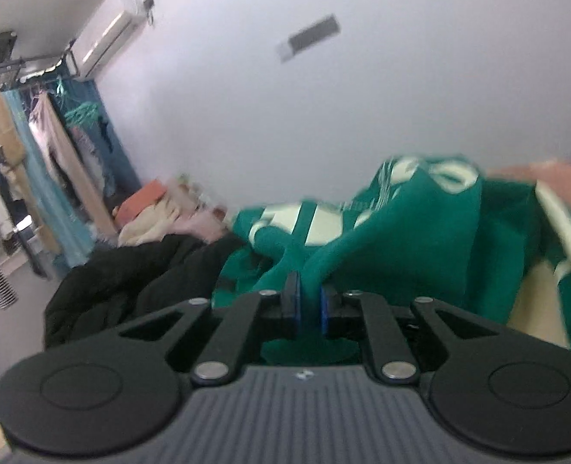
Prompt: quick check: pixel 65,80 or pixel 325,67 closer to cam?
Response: pixel 325,67

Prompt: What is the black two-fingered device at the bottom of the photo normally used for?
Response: It is used for grasping and holding objects.

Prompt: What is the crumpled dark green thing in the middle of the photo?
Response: It is a piece of dark green fabric, perhaps a garment.

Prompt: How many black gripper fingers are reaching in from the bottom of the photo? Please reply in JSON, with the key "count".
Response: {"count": 2}

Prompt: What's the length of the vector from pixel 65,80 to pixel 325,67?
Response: approx. 1.79 metres

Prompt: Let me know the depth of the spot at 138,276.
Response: approx. 0.86 metres

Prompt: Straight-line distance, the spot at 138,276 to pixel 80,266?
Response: approx. 0.18 metres

